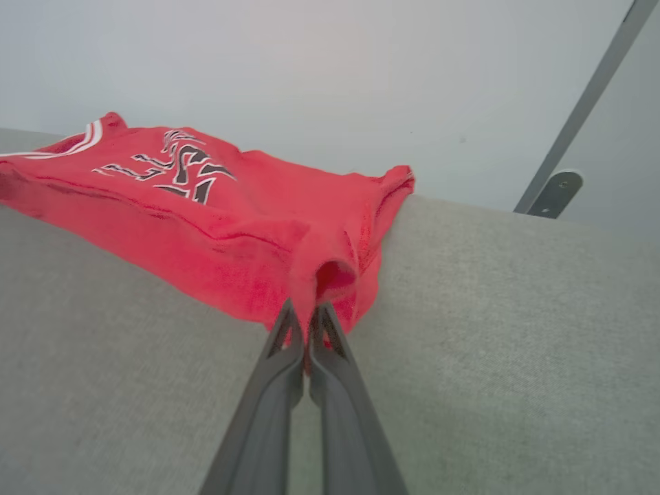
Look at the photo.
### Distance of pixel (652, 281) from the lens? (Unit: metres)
That's 0.260 metres.

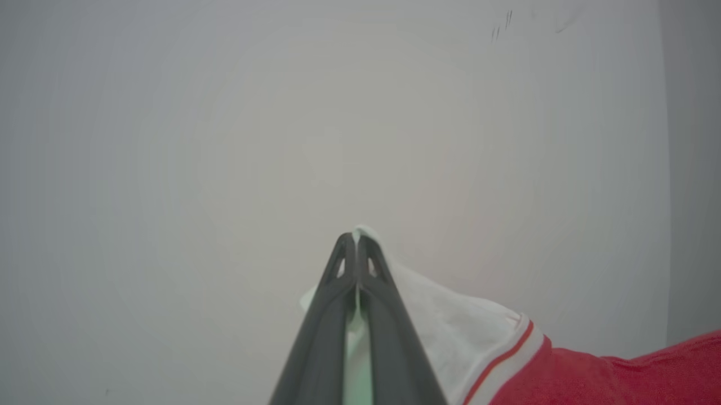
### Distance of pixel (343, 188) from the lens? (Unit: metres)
That's 0.333 metres.

